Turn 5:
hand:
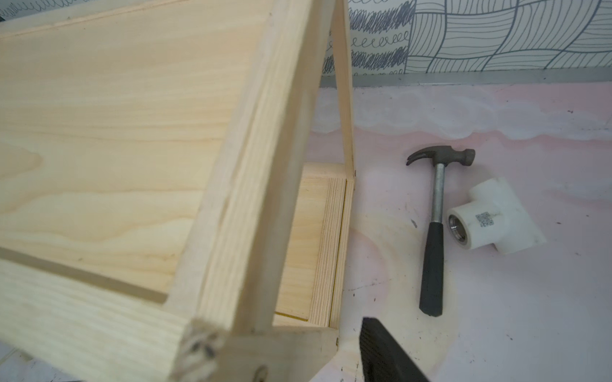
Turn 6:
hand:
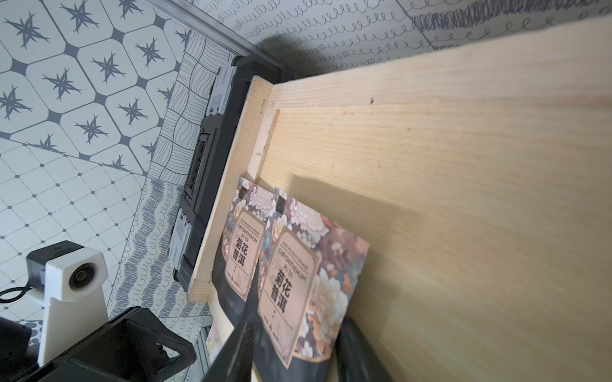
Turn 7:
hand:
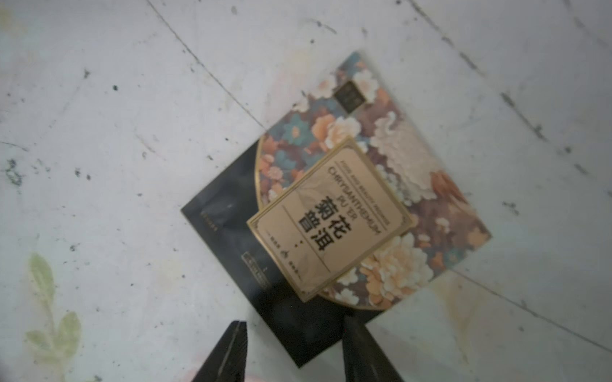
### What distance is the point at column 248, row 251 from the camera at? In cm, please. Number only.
10.1

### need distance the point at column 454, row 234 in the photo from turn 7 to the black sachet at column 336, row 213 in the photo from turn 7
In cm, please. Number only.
4.3

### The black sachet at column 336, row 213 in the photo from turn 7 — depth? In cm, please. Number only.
9.7

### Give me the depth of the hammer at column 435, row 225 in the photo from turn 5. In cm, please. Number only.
25.2

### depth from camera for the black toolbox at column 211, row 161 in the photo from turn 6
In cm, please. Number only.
40.4

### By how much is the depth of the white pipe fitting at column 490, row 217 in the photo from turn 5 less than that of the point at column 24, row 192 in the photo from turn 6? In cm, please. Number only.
20.2

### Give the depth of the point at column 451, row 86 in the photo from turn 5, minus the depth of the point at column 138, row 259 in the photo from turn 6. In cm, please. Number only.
-23.3

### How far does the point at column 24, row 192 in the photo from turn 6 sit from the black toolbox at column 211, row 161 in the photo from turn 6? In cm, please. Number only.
37.1

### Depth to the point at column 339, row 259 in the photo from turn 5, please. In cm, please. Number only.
23.4

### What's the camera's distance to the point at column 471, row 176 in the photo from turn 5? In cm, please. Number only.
27.3

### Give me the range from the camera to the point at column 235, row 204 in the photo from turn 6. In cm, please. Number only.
19.3

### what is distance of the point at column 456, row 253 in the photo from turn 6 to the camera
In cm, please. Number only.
7.5

